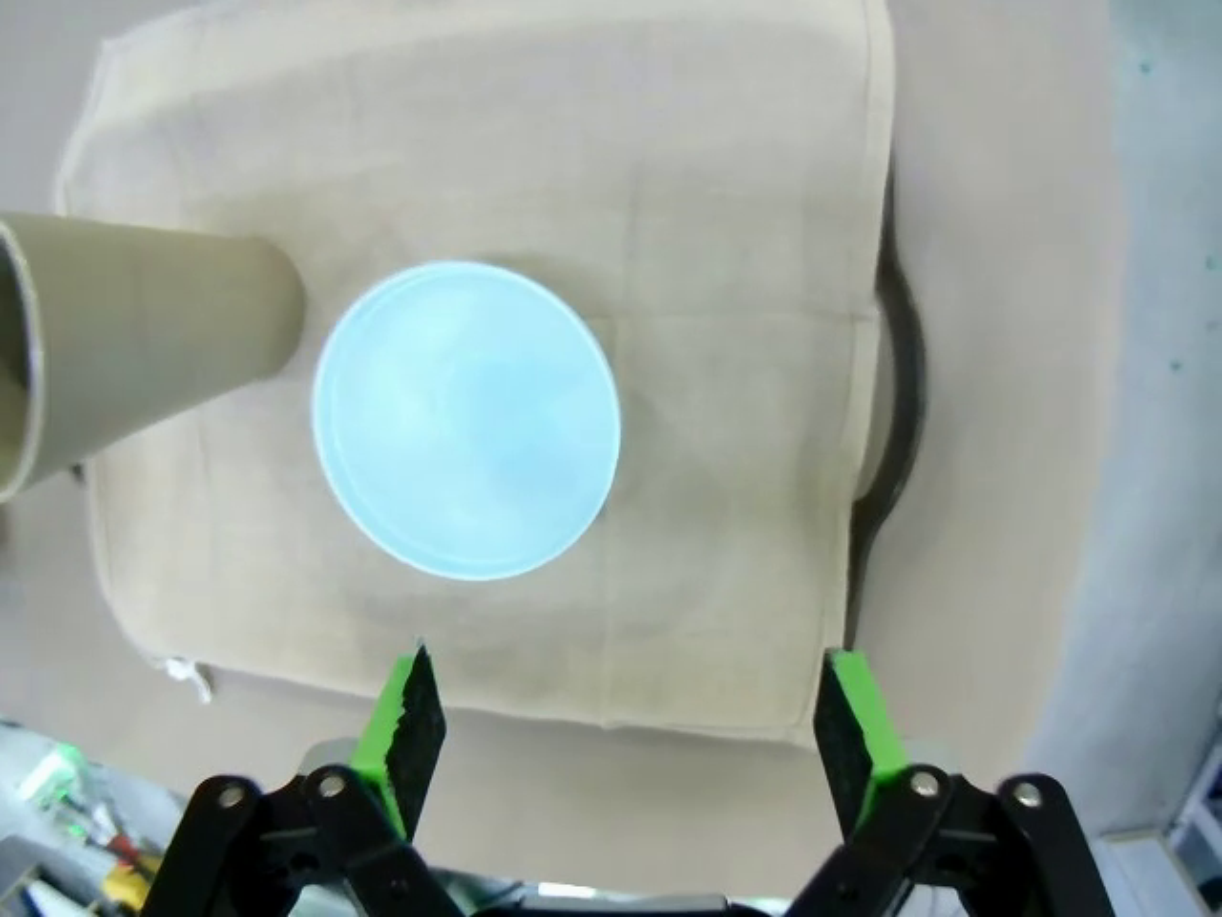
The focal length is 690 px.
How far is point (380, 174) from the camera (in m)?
0.261
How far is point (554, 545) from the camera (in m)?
0.244
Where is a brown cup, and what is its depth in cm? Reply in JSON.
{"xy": [134, 344], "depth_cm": 17.1}
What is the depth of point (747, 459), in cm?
27.9
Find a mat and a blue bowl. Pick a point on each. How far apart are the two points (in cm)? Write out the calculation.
Mat: pixel (745, 251), depth ~ 25.7 cm
Blue bowl: pixel (468, 423), depth ~ 24.0 cm
Offset in the image plane ~ 12.3 cm
Depth offset = 25.7 - 24.0 = 1.7 cm
Total distance = sqrt(offset in the image plane**2 + depth offset**2) = sqrt(12.3**2 + 1.7**2) = 12.4 cm
